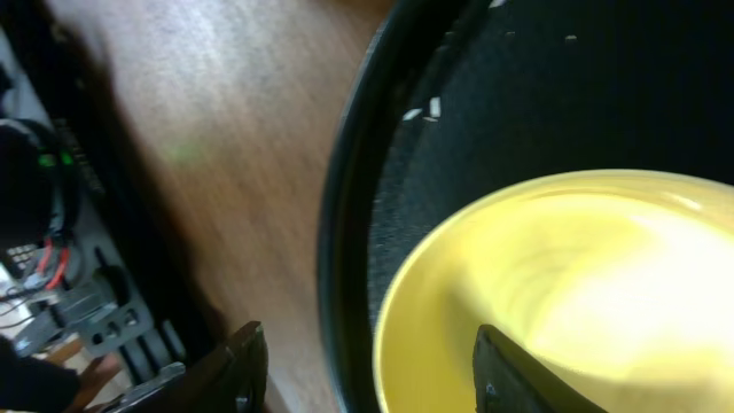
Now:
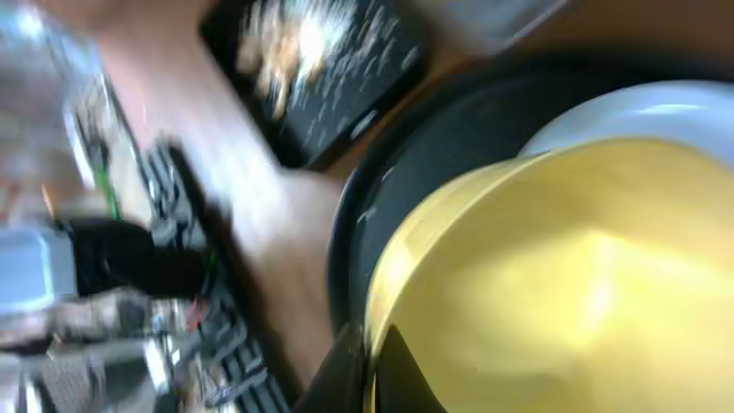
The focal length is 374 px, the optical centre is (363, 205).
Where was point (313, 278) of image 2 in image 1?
[283, 221]
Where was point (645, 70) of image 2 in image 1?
out of view
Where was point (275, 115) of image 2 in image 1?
out of view
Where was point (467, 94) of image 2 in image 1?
out of view
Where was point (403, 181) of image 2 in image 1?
[530, 21]
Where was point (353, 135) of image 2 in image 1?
out of view
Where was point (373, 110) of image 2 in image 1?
out of view
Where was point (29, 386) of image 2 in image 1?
out of view
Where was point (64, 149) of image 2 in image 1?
out of view
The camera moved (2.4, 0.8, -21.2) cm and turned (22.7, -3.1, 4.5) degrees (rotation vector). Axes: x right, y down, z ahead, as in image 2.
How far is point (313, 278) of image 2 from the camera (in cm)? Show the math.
In image 1: (283, 221)
Lens distortion: small
With the camera's turn undone = (283, 221) rotated by (-22.7, 3.1, -4.5) degrees = (305, 386)
Disparity in y = 386 - 278 = 108 px
Pixels from centre = 386 - 205 = 181 px
Depth = (focal length · move down - pixels from centre · move ahead) / disparity = (374 · 0.8 - 181 · (-21.2)) / 108 = (299.2 - (-3837.2)) / 108 = 4136.4 / 108 = 38.3 cm
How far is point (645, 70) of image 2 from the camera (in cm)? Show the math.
In image 1: out of view, so can't triangulate
Depth ≈ 27.6 cm
